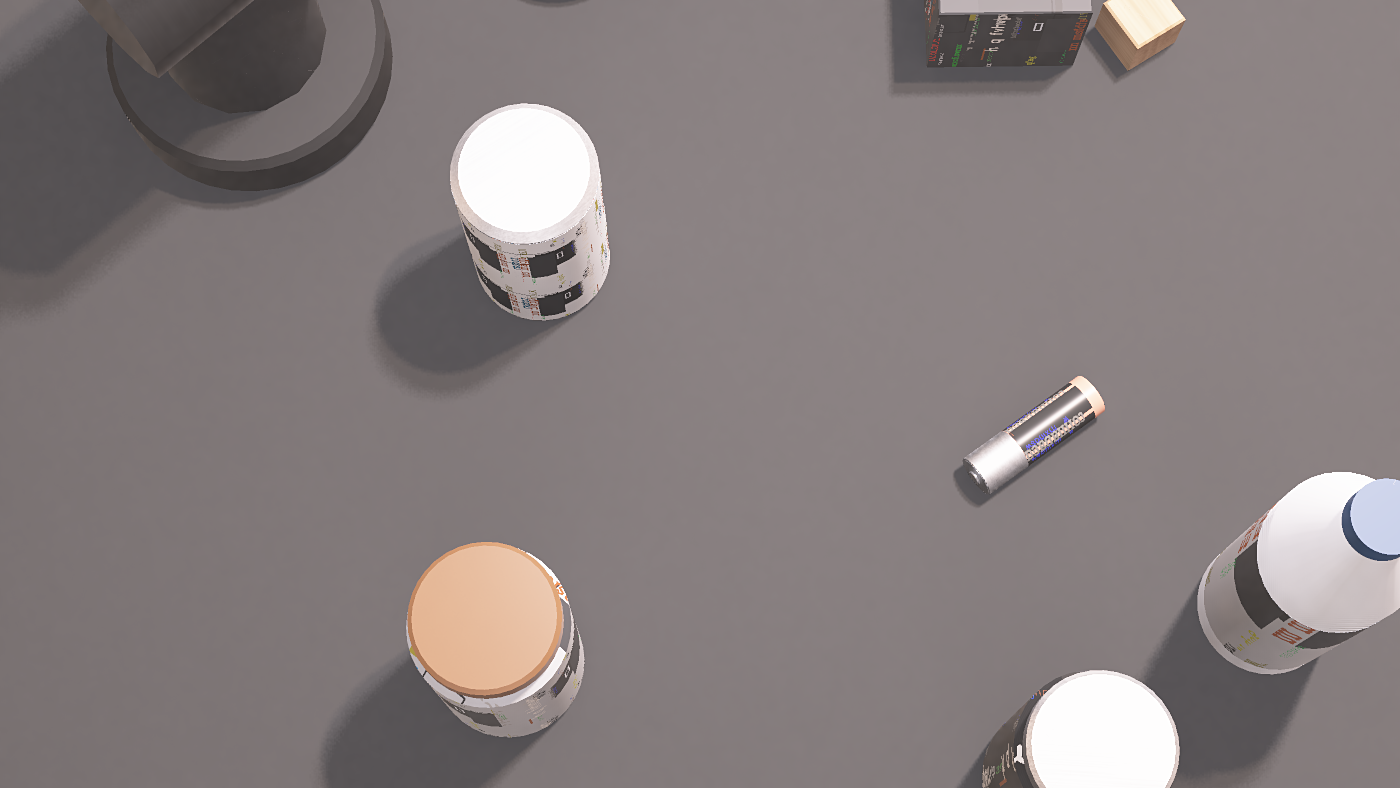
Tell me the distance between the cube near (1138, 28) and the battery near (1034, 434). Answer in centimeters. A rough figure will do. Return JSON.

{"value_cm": 21}

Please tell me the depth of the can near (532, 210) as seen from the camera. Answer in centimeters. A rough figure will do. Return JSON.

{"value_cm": 99}

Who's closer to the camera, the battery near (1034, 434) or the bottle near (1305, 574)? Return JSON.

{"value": "bottle"}

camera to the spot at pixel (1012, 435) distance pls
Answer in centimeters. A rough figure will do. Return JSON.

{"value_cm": 106}

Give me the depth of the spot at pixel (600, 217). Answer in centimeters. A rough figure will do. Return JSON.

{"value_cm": 103}

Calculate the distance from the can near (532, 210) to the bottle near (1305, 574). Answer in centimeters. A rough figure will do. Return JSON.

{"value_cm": 36}

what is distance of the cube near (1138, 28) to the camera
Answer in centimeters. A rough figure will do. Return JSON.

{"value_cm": 111}

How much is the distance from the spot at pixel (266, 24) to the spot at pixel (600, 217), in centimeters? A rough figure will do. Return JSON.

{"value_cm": 17}

